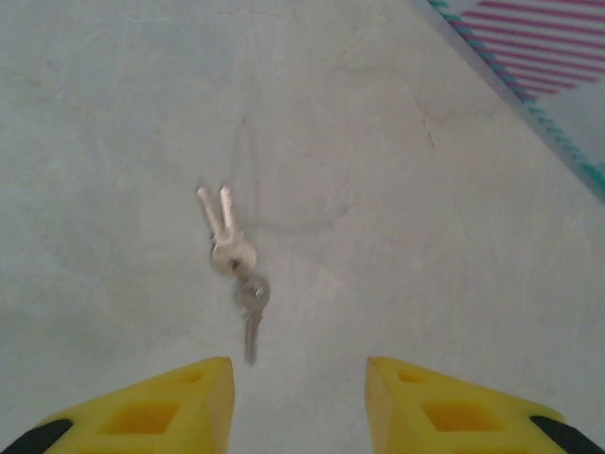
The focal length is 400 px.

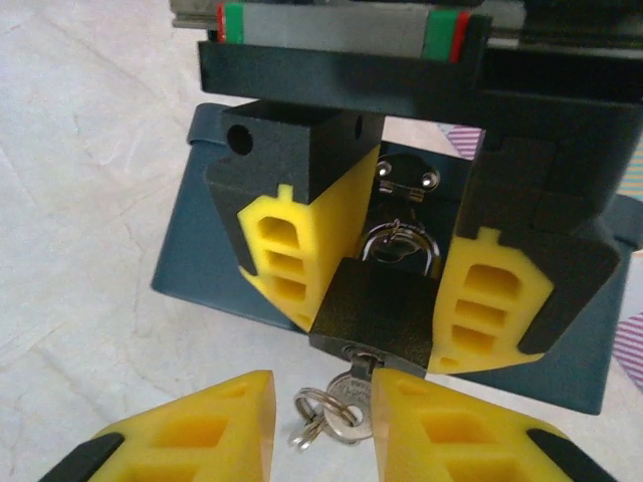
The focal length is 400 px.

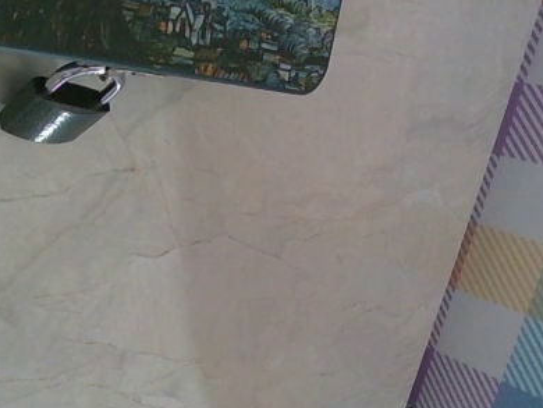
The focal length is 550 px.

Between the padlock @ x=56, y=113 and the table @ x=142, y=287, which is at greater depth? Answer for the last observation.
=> the table
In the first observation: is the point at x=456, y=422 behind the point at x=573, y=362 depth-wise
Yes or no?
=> no
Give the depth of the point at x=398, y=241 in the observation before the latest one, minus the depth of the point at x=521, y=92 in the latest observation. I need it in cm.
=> -56.9 cm
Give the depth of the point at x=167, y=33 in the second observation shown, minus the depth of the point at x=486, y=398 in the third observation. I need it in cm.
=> -25.7 cm
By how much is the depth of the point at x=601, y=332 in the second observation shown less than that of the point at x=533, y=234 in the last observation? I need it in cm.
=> 54.1 cm
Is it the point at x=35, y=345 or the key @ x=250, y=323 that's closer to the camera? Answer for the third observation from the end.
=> the point at x=35, y=345
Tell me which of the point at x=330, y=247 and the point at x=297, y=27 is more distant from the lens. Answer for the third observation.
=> the point at x=330, y=247
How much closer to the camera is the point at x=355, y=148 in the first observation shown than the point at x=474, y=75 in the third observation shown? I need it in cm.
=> 33.7 cm
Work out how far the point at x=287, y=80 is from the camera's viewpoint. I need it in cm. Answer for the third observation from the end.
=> around 18.1 cm
